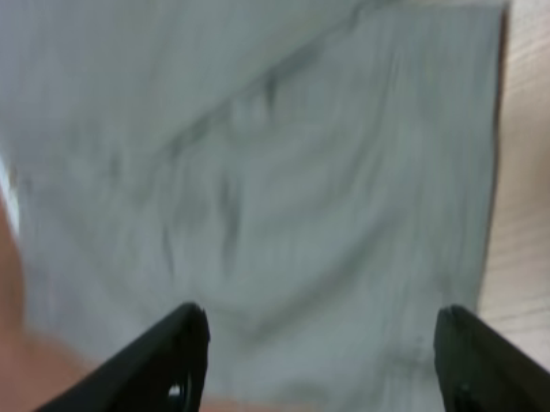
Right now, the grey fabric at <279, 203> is 0.226 meters from the gripper tips.
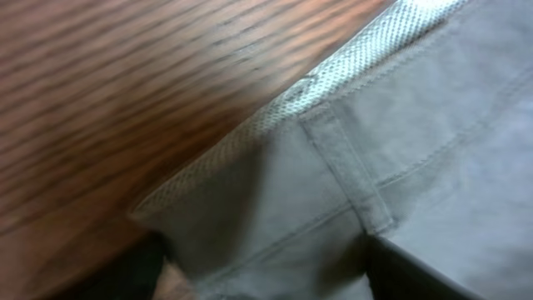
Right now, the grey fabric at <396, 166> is 0.053 meters from the gripper tips.
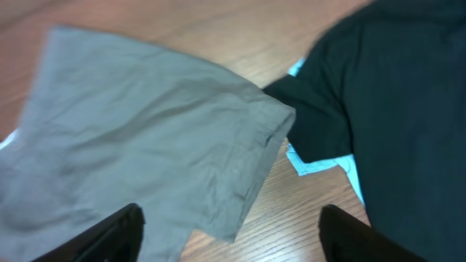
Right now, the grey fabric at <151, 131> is 0.389 meters from the gripper tips.
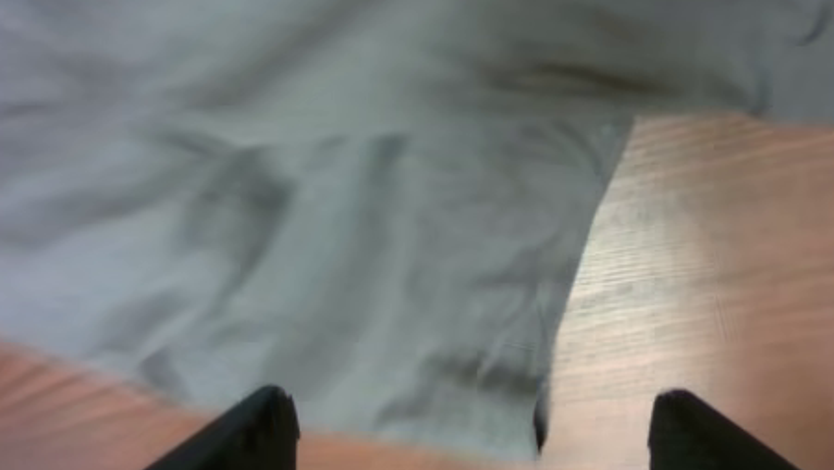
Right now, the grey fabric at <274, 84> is 0.187 meters from the gripper tips.
